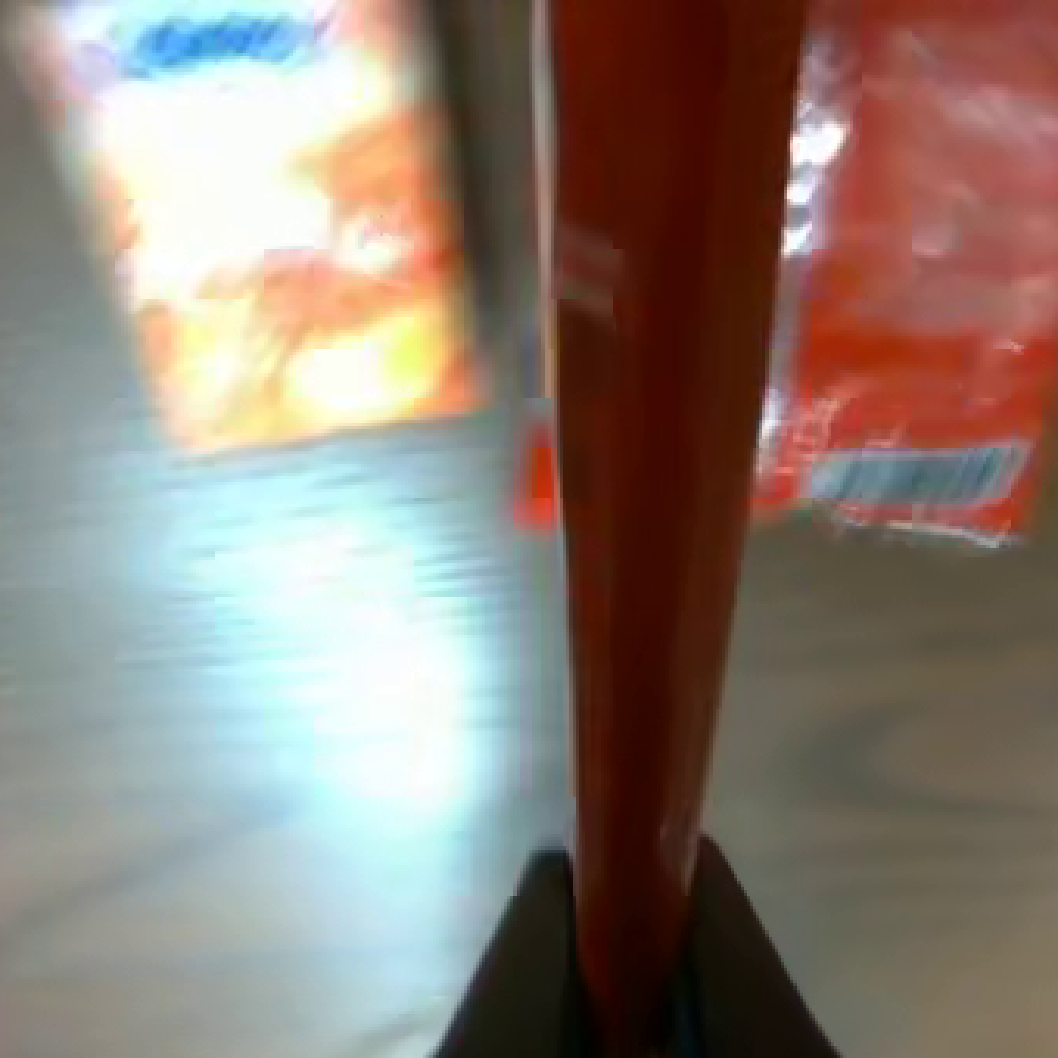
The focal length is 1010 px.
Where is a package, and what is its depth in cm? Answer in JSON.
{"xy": [234, 107], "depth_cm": 14.5}
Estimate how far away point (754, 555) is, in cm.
23.2
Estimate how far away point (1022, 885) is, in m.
0.31
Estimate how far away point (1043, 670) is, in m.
0.27
